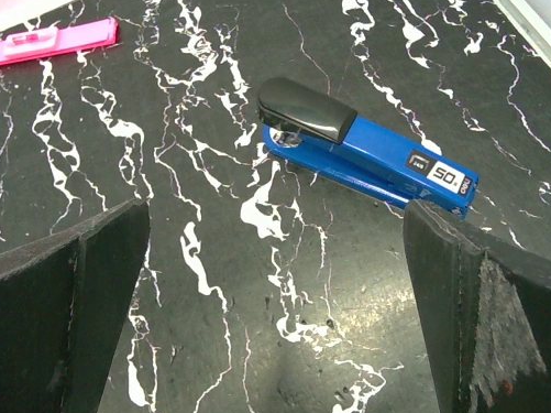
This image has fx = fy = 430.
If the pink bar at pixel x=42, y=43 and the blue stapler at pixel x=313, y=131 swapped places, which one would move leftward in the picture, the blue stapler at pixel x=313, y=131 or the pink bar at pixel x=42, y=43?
the blue stapler
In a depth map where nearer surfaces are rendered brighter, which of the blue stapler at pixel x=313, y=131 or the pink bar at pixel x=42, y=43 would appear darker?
the pink bar
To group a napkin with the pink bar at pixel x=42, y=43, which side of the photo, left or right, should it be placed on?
left
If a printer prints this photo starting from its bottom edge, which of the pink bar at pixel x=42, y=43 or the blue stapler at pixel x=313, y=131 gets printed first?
the blue stapler
